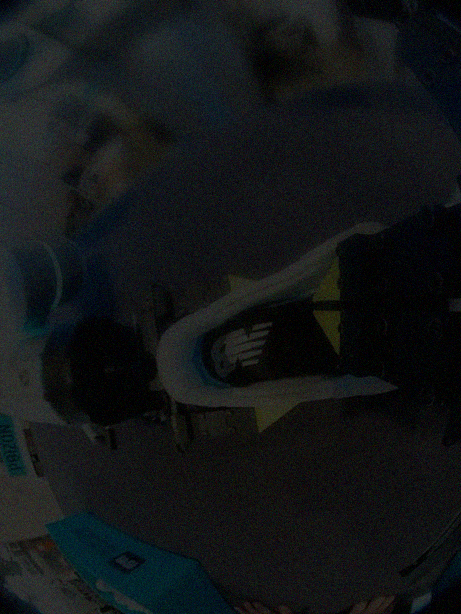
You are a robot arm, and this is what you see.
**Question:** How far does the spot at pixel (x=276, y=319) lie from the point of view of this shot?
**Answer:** 15.7 cm

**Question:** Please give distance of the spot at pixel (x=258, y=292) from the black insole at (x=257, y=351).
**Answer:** 5.7 cm

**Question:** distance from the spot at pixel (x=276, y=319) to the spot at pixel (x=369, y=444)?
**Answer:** 14.8 cm

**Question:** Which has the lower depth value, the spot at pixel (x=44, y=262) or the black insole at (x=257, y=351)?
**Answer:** the black insole at (x=257, y=351)

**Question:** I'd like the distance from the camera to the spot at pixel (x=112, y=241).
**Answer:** 33.3 cm

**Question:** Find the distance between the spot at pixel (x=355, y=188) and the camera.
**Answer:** 18.6 cm

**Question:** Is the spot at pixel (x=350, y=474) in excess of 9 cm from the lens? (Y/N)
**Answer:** Y

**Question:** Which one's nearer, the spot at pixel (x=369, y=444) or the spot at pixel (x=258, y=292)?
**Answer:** the spot at pixel (x=258, y=292)

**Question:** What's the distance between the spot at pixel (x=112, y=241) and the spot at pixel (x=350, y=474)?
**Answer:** 44.3 cm

